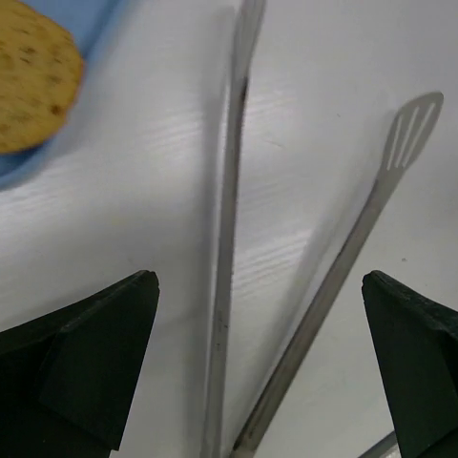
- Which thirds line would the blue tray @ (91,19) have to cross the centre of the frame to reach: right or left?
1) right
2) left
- 1
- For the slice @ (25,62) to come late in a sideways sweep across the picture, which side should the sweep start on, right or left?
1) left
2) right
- 2
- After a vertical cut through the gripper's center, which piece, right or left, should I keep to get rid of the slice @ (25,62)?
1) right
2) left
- 1
